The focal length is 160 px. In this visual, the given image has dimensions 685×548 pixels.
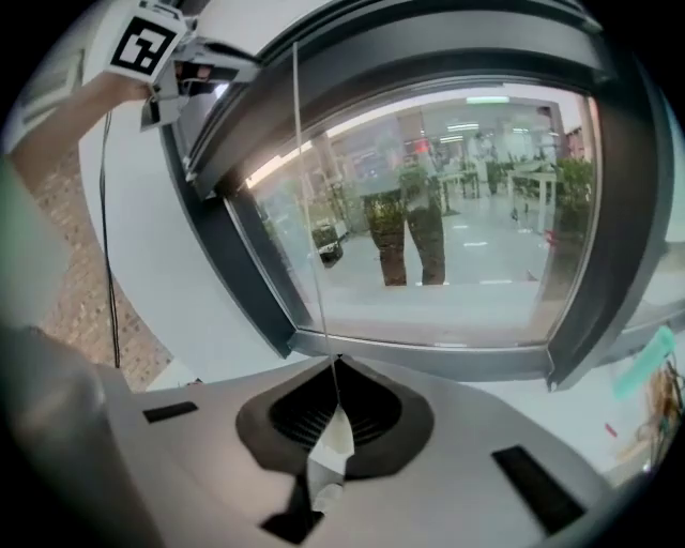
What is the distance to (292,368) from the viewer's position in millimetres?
89

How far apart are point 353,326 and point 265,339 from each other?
336 millimetres

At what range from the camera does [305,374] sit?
0.085m

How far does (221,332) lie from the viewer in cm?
43.4

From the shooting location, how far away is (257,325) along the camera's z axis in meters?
0.514

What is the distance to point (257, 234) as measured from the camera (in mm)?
485

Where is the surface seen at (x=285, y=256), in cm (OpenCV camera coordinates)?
(-19.1, -6.2, 51.4)

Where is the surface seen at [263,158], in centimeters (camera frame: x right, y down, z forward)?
(-17.0, -24.9, 28.2)

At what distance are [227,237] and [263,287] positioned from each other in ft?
0.685

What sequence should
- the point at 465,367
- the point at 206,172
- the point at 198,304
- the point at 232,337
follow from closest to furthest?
the point at 206,172 → the point at 465,367 → the point at 198,304 → the point at 232,337

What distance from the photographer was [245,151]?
22.1cm

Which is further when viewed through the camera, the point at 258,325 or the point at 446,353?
the point at 258,325

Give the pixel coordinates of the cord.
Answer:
[304, 181]

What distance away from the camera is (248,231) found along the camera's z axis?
0.475 m

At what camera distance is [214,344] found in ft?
1.360

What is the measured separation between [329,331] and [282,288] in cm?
23.9

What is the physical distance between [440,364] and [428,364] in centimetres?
3.2

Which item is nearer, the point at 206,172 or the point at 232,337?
the point at 206,172
